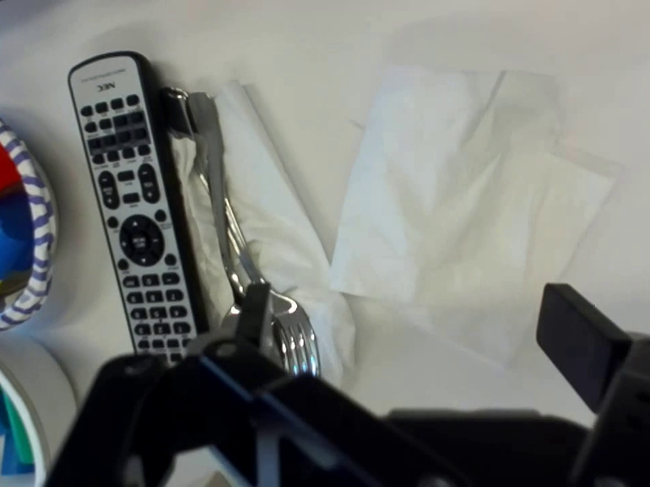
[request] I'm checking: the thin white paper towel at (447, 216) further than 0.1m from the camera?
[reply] yes
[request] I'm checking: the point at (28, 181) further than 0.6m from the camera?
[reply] no
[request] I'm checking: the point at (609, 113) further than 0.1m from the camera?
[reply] yes
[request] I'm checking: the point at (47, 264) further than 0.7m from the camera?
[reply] no
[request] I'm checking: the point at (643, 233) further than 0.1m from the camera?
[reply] yes
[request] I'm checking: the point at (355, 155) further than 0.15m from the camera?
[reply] yes
